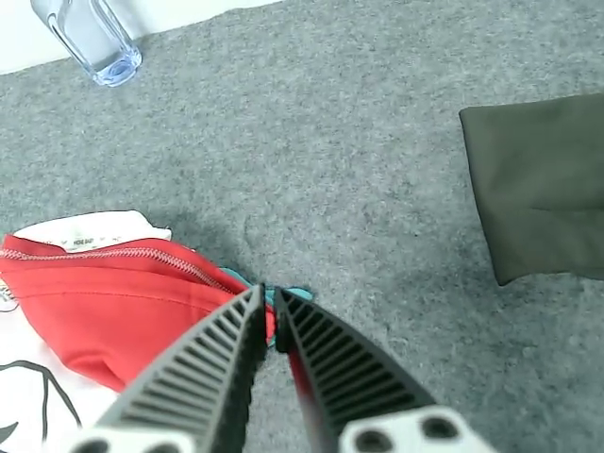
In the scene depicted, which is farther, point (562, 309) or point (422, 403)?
point (562, 309)

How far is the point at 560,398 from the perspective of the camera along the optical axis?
270mm

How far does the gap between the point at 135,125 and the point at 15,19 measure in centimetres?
20.3

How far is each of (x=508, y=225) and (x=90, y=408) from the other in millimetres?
313

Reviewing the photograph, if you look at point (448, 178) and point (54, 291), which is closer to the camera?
point (54, 291)

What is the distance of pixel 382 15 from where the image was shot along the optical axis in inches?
17.53

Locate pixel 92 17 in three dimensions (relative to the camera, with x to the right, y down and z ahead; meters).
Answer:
(-0.214, -0.216, 0.440)

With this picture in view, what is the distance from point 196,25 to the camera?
0.499 meters

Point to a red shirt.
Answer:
(104, 301)

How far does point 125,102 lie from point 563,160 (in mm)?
427

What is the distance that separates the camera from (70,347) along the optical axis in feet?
0.866

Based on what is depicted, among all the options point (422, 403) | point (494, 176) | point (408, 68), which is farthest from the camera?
point (408, 68)

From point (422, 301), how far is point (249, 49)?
12.72 inches

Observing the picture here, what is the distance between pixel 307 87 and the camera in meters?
0.424

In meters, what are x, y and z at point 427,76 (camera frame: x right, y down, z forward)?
(0.118, -0.141, 0.399)

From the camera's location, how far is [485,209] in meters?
0.333

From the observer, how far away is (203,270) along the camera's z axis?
311 mm

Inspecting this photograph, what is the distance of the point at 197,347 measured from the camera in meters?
0.102
